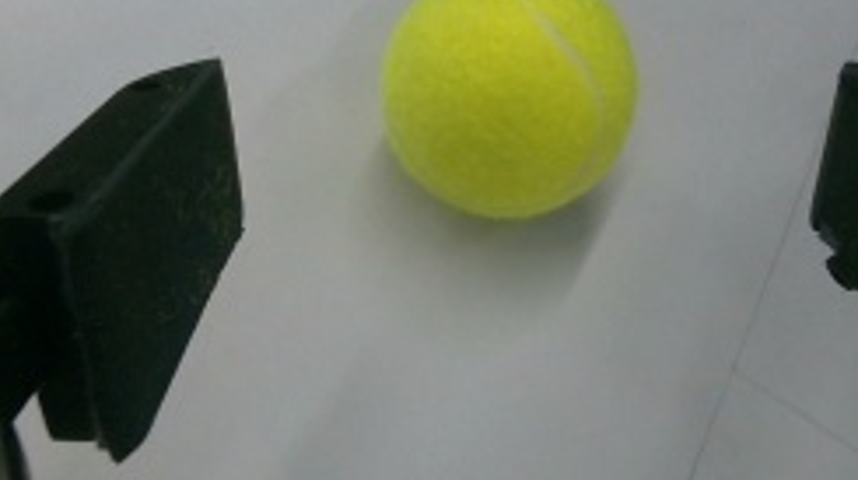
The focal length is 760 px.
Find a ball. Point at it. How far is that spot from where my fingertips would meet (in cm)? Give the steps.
Where the fingertips would meet: pixel (512, 138), depth ≈ 10.8 cm
Ball: pixel (509, 92), depth ≈ 17.0 cm
Forward = object depth − fingertip depth = 17.0 − 10.8 = 6.2 cm
Right of the fingertips ≈ 0.2 cm
Down from the fingertips ≈ -1.3 cm
Straight-line distance = √(forward² + right² + down²) = √(6.2² + 0.2² + (-1.3)²) = 6.3 cm
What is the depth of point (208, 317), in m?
0.18
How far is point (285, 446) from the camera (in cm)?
17.3
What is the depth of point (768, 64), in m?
0.28
